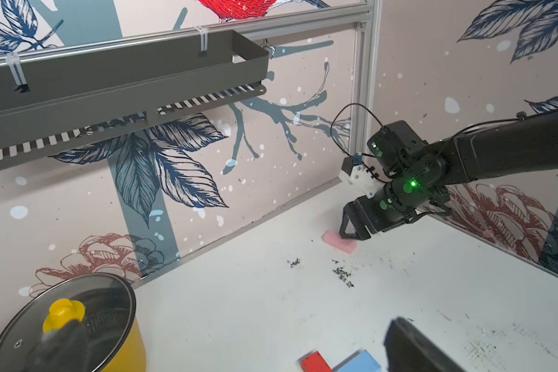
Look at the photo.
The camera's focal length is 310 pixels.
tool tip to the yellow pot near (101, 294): 40.5 centimeters
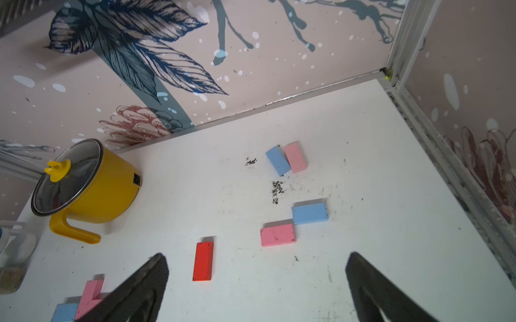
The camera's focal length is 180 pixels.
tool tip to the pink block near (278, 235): 24.3 centimeters
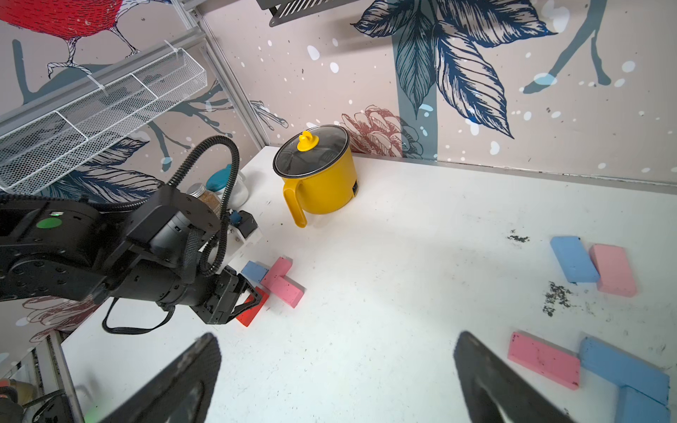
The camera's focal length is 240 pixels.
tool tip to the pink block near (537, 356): 30.7 centimeters
